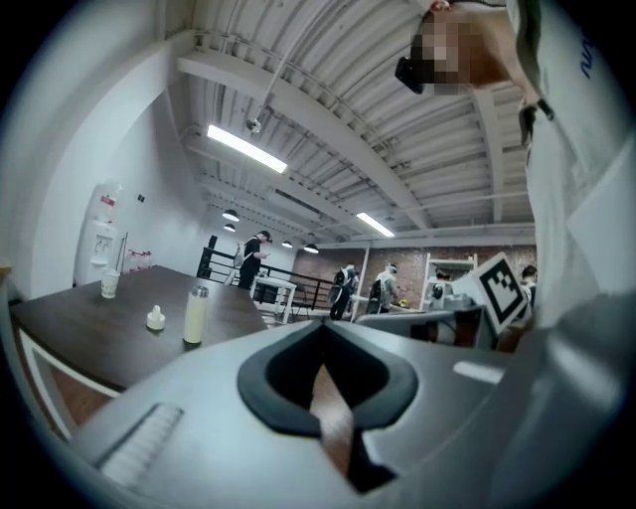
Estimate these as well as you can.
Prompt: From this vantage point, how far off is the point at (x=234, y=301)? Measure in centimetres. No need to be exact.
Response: 84 cm.

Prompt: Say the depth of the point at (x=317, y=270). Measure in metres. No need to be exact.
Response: 5.99 m.

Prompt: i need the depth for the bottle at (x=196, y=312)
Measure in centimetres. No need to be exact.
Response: 34 cm.

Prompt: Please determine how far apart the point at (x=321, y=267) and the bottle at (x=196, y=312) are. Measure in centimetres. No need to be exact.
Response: 571 cm.

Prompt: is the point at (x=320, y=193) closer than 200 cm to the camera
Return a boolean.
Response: False

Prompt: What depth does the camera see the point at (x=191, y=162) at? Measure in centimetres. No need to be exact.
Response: 257 cm.

